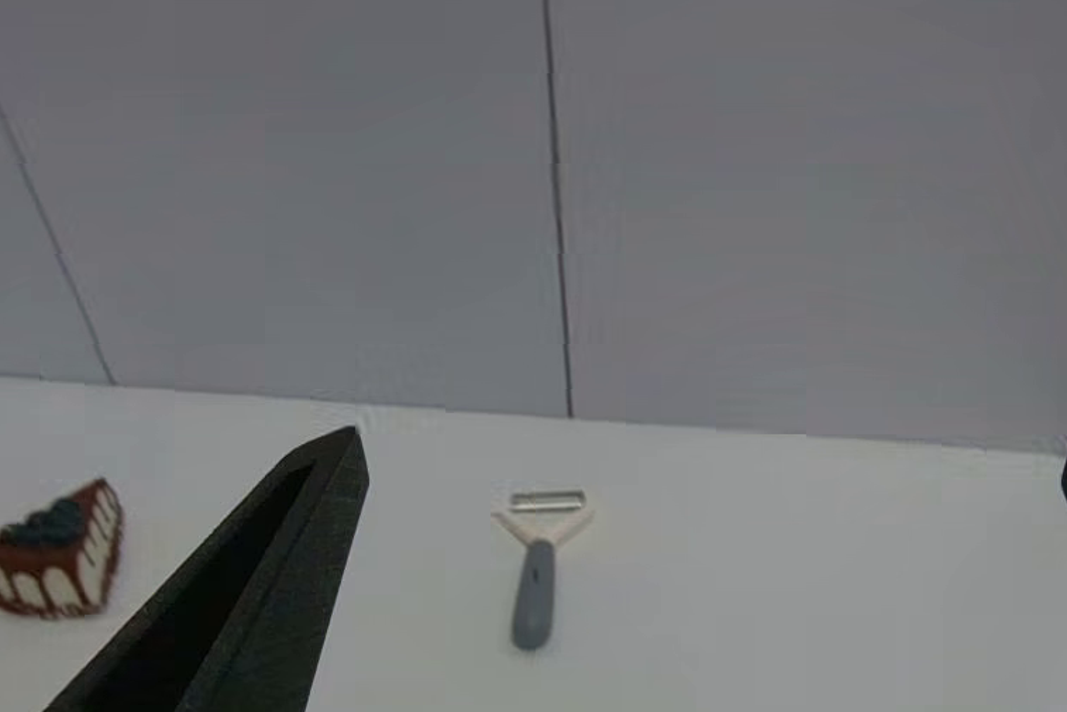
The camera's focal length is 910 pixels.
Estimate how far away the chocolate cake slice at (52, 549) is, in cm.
54.6
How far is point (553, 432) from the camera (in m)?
0.71
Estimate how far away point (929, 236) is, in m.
0.58
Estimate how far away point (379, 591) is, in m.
0.57
